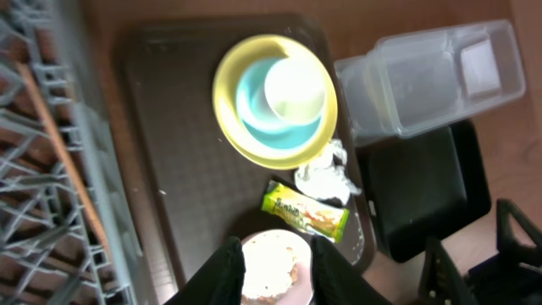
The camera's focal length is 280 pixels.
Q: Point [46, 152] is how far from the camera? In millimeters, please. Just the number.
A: 288
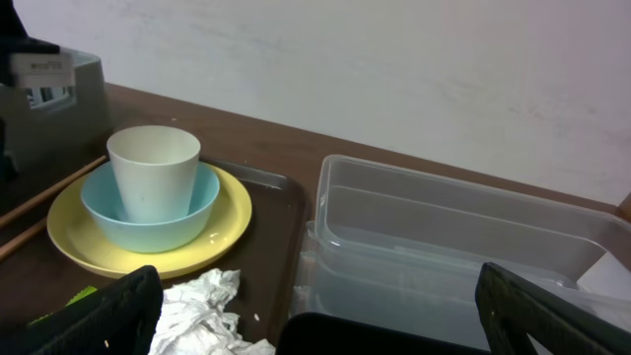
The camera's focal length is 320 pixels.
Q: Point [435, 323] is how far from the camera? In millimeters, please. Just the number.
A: 248
